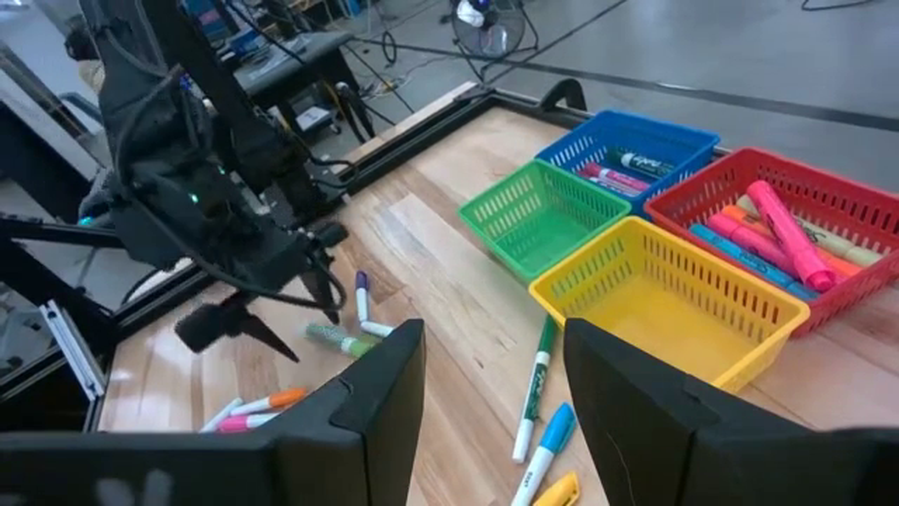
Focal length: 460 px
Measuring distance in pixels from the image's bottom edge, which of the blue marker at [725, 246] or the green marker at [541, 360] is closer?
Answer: the green marker
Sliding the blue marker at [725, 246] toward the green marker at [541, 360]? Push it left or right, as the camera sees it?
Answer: left
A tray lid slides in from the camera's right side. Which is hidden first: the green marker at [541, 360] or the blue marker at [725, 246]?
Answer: the blue marker
